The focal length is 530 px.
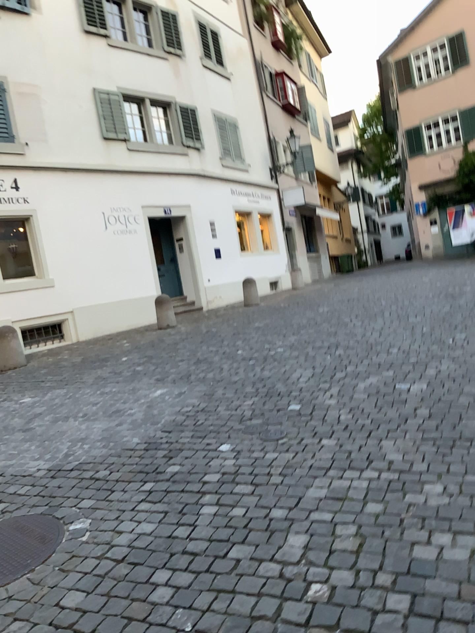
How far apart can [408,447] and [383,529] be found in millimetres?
833

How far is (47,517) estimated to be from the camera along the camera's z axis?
3068 millimetres

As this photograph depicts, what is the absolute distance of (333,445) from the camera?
3.33 meters

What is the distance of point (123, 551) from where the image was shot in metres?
2.56

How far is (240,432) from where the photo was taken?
3.81 metres

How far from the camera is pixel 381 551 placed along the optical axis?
2213mm

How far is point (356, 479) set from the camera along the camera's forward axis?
2842mm

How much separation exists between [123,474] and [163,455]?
0.32 m

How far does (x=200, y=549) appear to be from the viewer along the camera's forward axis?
2463 millimetres

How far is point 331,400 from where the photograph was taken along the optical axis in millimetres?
4004

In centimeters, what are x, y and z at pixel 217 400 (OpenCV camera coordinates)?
(-16, 79, 461)

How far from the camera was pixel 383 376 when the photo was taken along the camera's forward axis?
4.25 meters

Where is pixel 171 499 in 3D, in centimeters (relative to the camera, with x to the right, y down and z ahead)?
(-37, 107, 299)

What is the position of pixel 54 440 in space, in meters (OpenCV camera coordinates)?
(-1.48, 1.06, 4.31)

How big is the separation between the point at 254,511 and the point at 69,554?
940mm

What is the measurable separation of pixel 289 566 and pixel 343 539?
288mm
